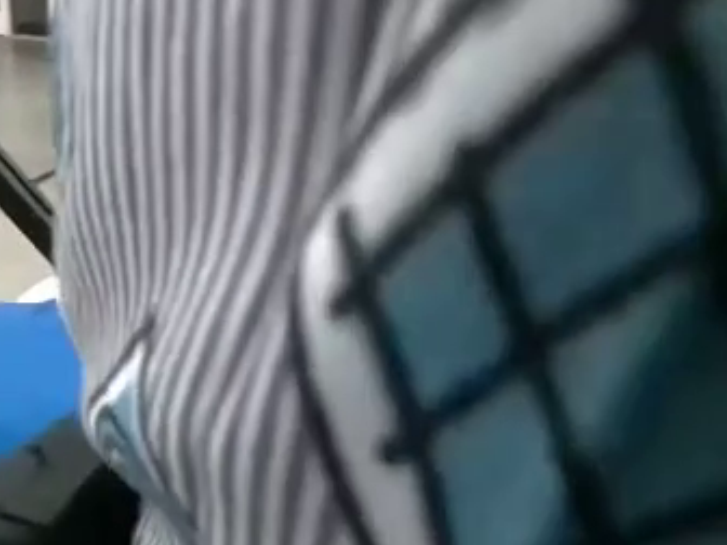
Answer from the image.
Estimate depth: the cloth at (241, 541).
Around 6.3 centimetres
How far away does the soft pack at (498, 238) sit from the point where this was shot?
Around 5.0 centimetres
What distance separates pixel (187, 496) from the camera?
Around 6.4 centimetres
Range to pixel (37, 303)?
Around 46.1 centimetres
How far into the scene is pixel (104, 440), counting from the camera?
Around 6.7 centimetres
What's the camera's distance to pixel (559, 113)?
Around 4.7 centimetres
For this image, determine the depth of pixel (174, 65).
Around 5.8 centimetres
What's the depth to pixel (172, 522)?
Around 6.7 centimetres
